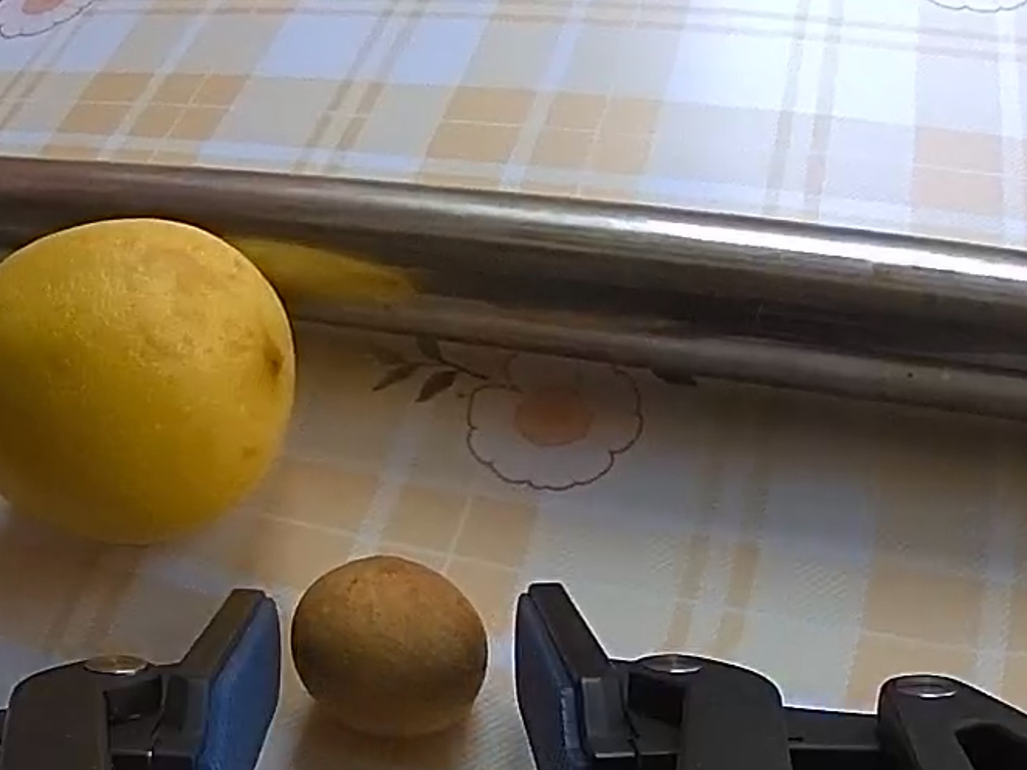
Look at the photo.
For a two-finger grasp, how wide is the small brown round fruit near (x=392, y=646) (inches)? 1.2 in.
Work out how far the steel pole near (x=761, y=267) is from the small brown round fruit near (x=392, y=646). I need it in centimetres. 8.3 cm.
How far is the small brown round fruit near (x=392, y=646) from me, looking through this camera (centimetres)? 16.0 cm.
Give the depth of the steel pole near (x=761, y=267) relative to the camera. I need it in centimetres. 17.9 cm.
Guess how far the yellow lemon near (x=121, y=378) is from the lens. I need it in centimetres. 17.4 cm.
